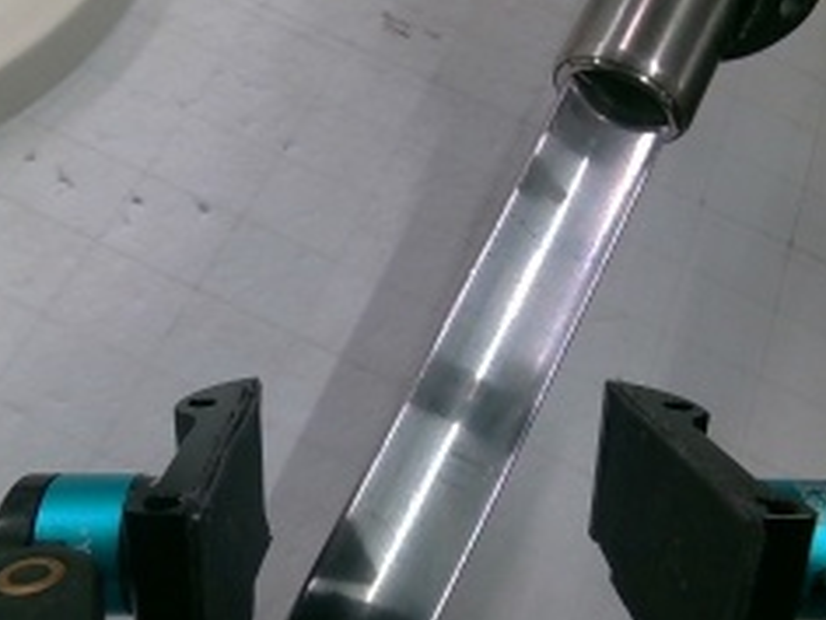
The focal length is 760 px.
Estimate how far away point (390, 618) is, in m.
0.096
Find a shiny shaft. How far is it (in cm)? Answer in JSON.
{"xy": [365, 614], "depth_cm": 9.6}
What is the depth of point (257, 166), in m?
0.172
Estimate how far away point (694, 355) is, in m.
0.170
